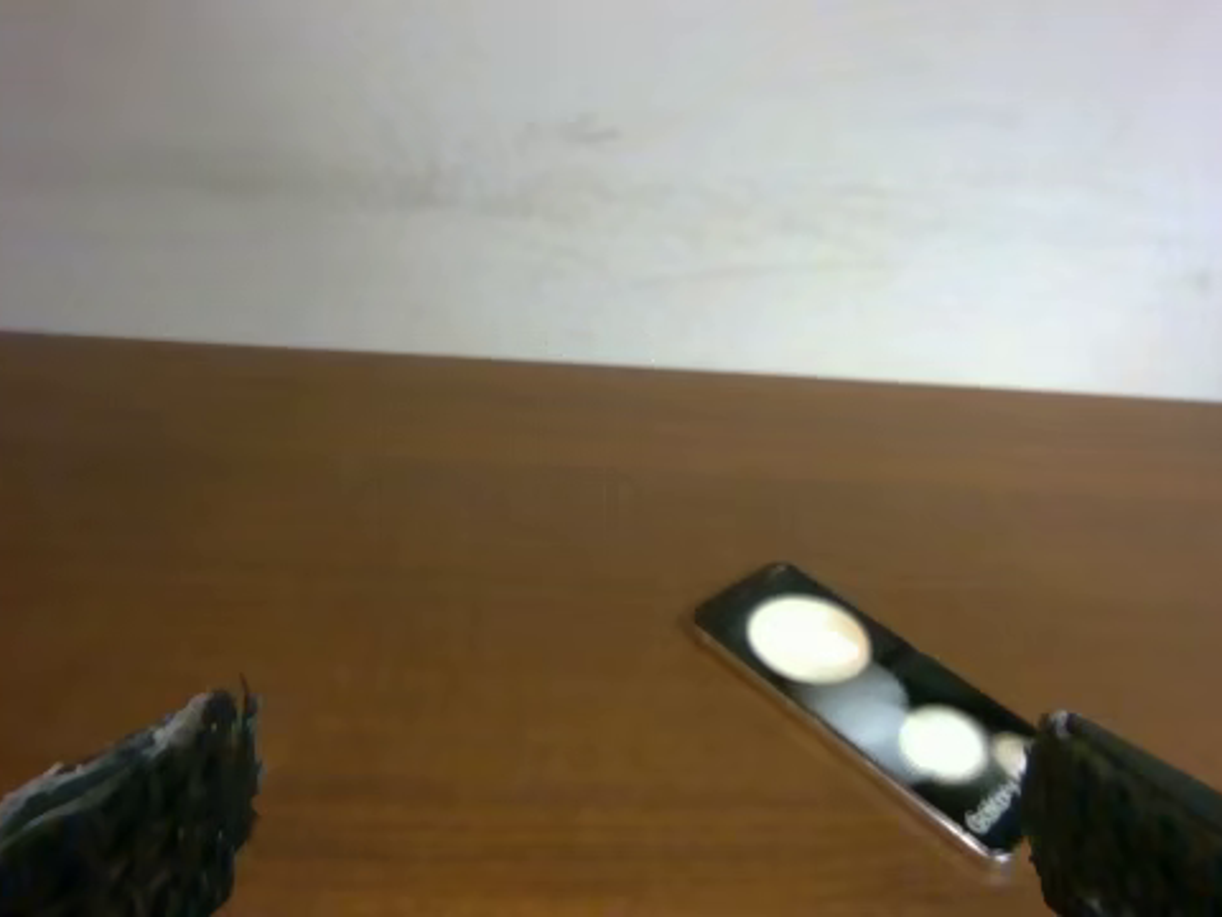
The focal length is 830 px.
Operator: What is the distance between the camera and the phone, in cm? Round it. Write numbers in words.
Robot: thirty-four centimetres
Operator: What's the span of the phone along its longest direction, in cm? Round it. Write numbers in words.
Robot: sixteen centimetres
